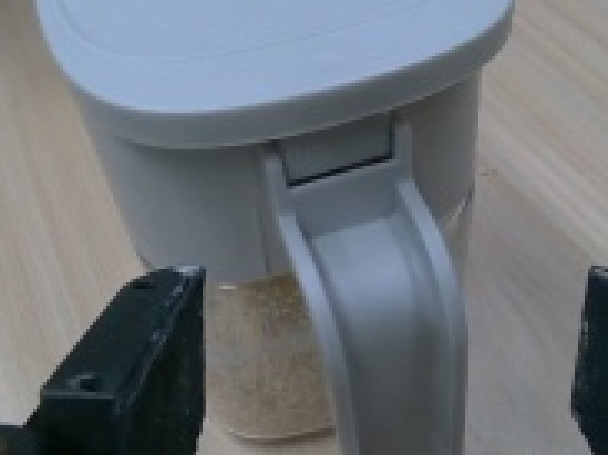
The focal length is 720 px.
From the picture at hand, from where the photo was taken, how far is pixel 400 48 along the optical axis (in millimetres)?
109

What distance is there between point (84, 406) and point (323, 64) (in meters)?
0.06

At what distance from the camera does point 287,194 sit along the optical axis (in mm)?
118

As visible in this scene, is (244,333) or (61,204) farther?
(61,204)

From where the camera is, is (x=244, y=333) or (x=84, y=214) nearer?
(x=244, y=333)

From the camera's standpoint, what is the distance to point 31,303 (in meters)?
0.22

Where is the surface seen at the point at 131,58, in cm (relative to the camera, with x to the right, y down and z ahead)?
(-2.7, -2.7, 11.7)

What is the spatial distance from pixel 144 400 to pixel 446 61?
0.07m

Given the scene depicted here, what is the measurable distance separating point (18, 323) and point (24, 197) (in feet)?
0.18

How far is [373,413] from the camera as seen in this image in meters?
0.12

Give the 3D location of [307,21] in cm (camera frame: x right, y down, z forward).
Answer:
(0.1, -3.3, 11.7)

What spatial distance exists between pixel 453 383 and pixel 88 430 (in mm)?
70

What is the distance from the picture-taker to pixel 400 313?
11.5 centimetres

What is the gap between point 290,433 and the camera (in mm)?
179

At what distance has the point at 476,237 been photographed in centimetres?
22.5

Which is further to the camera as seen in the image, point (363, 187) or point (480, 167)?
point (480, 167)

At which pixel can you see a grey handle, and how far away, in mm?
[393,350], 116 mm

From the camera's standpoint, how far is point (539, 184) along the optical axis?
0.24 m
